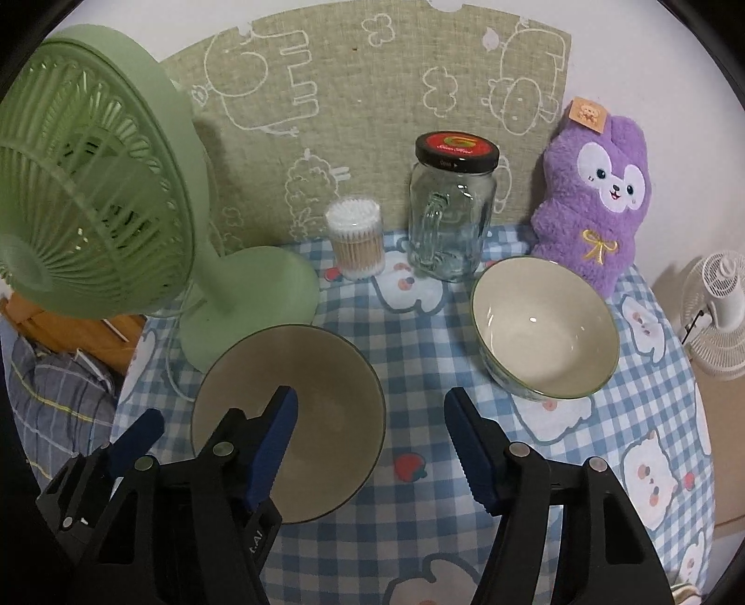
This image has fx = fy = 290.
Query: need distance the cotton-swab tub @ (356, 242) to the cream bowl @ (545, 326)
Give it in inches.
Result: About 7.4 in
Query: Compare the depth of the cotton-swab tub @ (356, 242) and the cream bowl @ (545, 326). Which is farther?
Result: The cotton-swab tub
Query: Say the depth of the purple plush @ (596, 205). Give it in inches.
Result: About 7.8 in
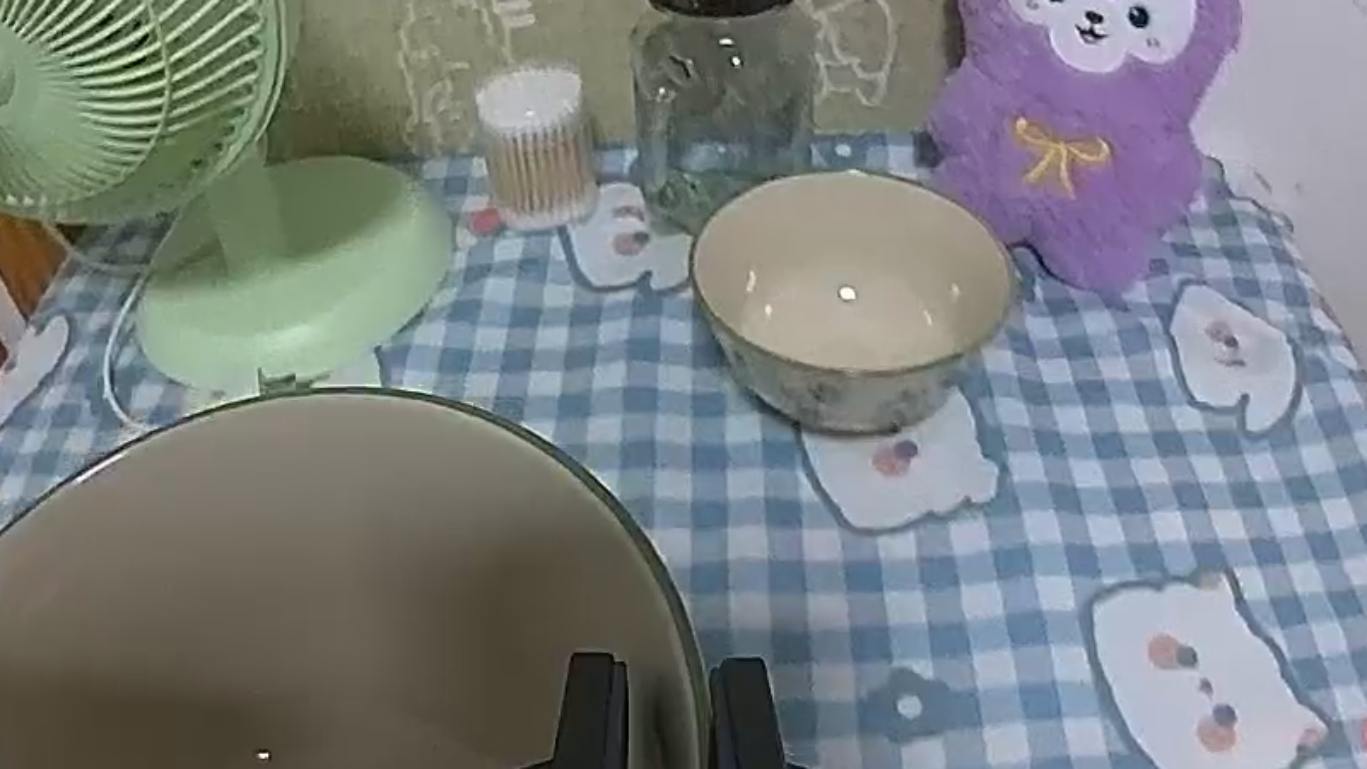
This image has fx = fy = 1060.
Query: need distance the green fan @ (35, 19) to the swab pot @ (533, 140)
Give it in inches.
Result: About 10.1 in
Query: Compare the depth of the checked tablecloth @ (1096, 479) and the green fan @ (35, 19). Which is farther?
Result: The checked tablecloth
Query: Say the depth of the smaller cream bowl @ (853, 294). Give it in inches.
Result: About 17.5 in
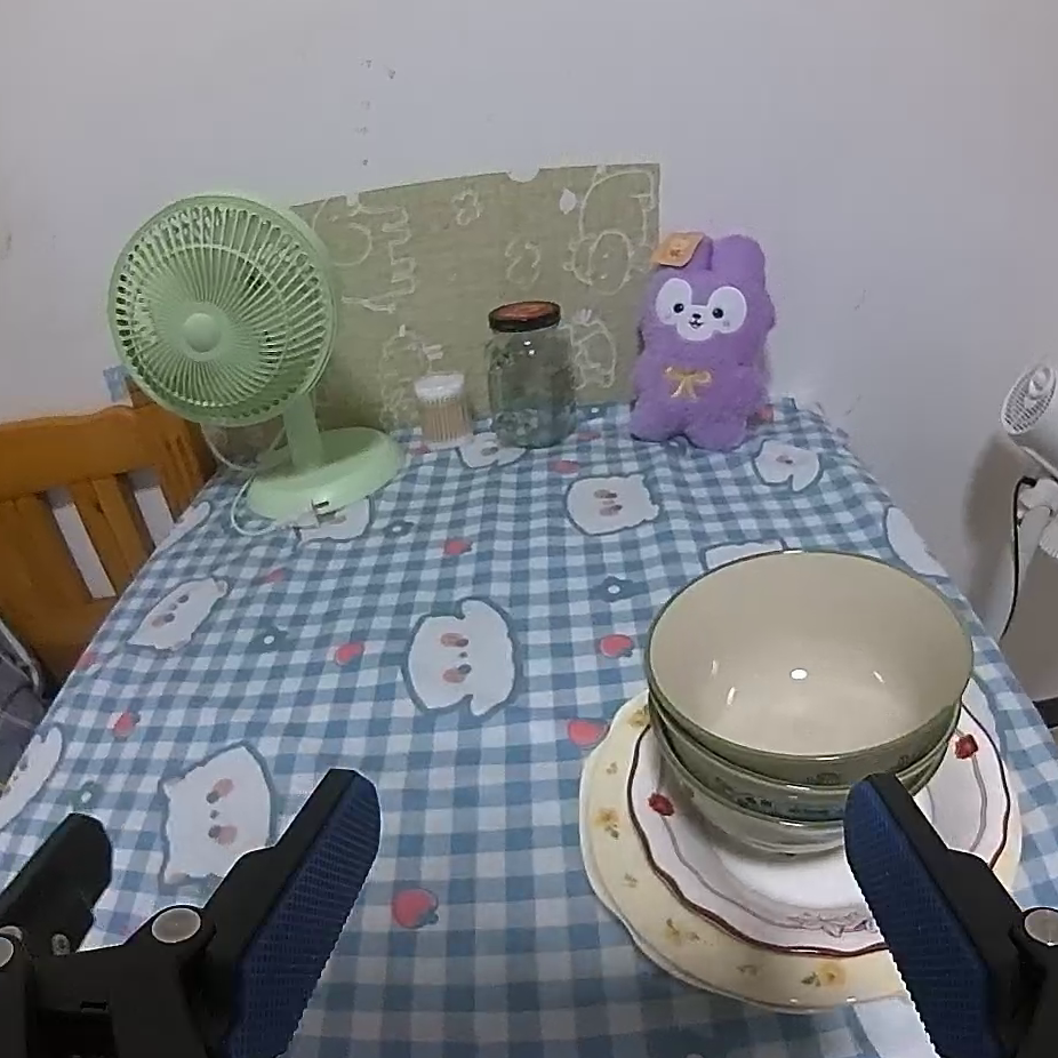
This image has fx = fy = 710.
Query: need distance the purple plush toy @ (707, 349) to the red-rimmed white plate @ (707, 868)
Give it in inches.
Result: About 20.0 in
Query: Compare the depth of the cream flowered plate @ (684, 937) and the small swab pot @ (441, 411). Which is farther?
Result: The small swab pot
Query: Say the depth of the wooden bed headboard @ (10, 520). Give it in inches.
Result: About 29.2 in
